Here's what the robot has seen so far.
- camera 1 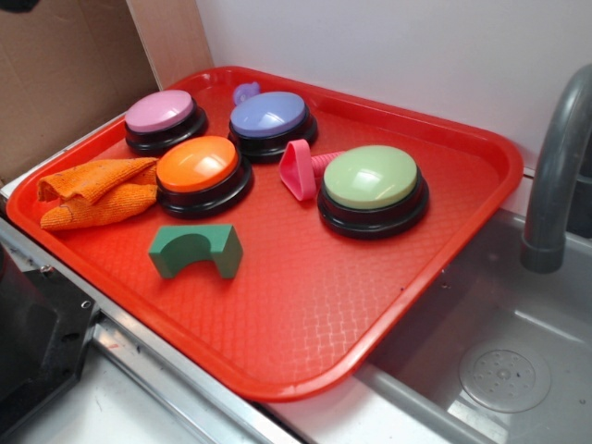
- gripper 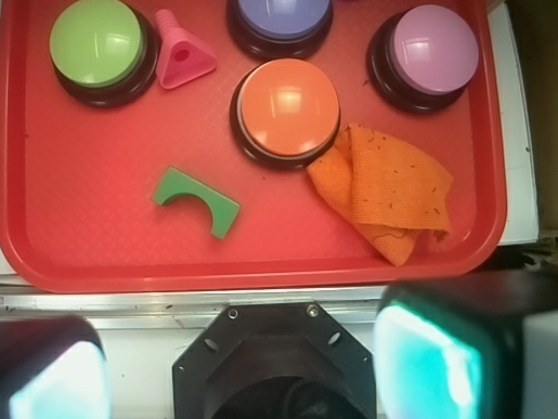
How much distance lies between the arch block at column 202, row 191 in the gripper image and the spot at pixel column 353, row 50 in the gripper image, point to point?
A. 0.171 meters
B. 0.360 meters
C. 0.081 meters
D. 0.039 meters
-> A. 0.171 meters
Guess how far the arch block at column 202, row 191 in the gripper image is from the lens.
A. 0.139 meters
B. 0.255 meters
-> B. 0.255 meters
